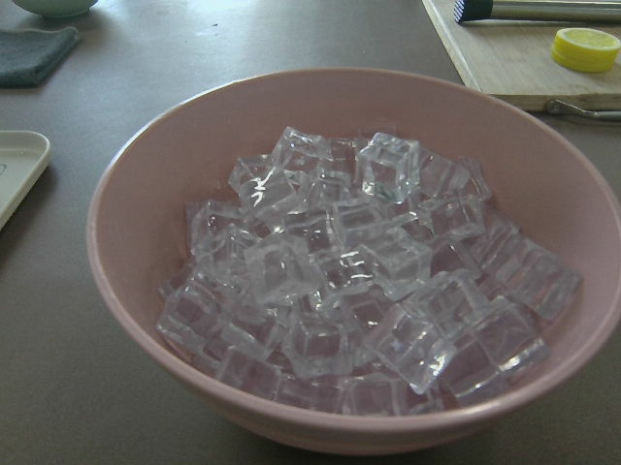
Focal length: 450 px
From the camera, how far is pixel x=124, y=211?
A: 18.8 cm
B: 29.4 cm
-> A: 18.8 cm
Pixel x=280, y=245 — depth?
A: 19.7 cm
B: 37.3 cm
C: 10.4 cm
-> A: 19.7 cm
Could you estimate how much farther pixel x=245, y=69 is from the camera than pixel x=430, y=297?
A: 46.0 cm
B: 28.6 cm
-> B: 28.6 cm
how far apart pixel x=430, y=297 and pixel x=280, y=245
A: 14.5 cm
B: 3.1 cm
C: 6.7 cm
D: 1.4 cm
-> C: 6.7 cm
Estimate the distance that separates pixel x=23, y=438 and pixel x=131, y=152.
A: 20.1 cm
B: 13.8 cm
-> B: 13.8 cm
is pixel x=131, y=152 closer than 8 cm to the camera
A: Yes
B: No
-> B: No
Quick one: depth of pixel x=23, y=438?
A: 36.6 cm
B: 20.2 cm
-> B: 20.2 cm
